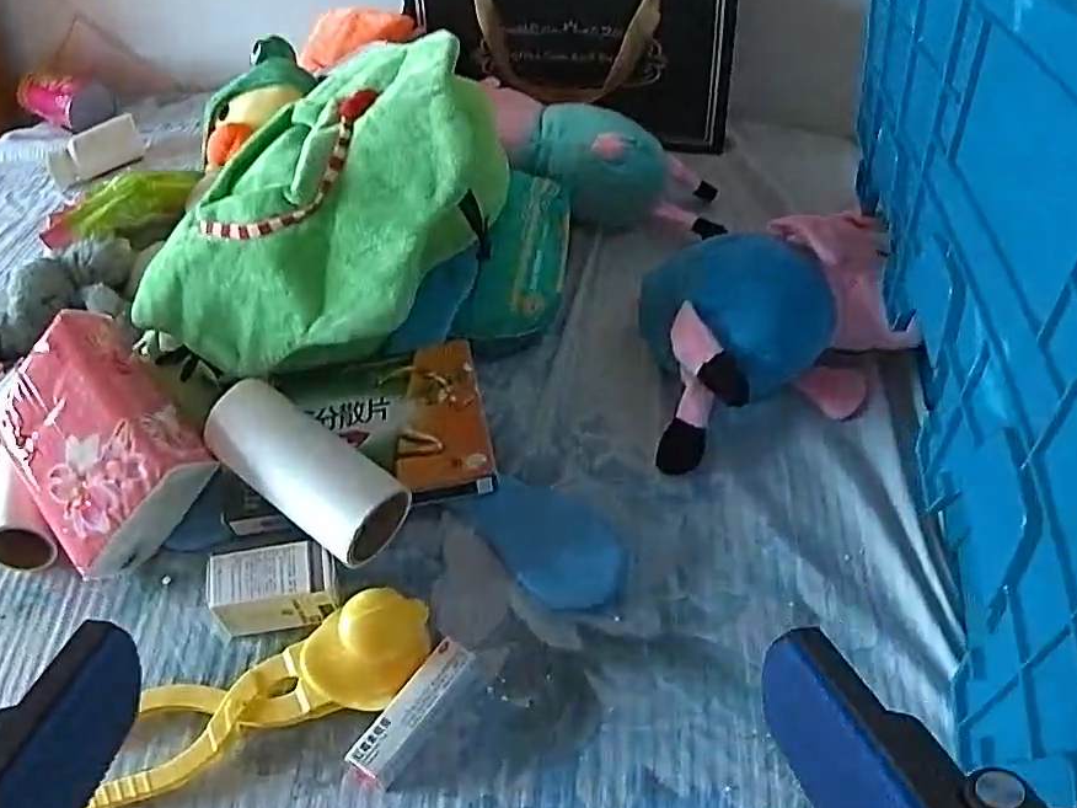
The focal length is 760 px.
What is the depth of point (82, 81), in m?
0.827
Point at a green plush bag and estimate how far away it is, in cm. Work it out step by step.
Position in the image: (306, 255)
Endpoints: (206, 360), (463, 80)
Apparent span = sqrt((463 - 206)**2 + (360 - 80)**2) = 380 px
Physical span ~ 19.7 cm
Distance from the camera = focal length * physical span / apparent span = 760 * 19.7 / 380 = 39.4 cm
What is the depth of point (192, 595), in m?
0.388
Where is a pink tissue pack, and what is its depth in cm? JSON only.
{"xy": [101, 449], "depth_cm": 35.4}
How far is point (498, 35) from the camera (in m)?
0.586
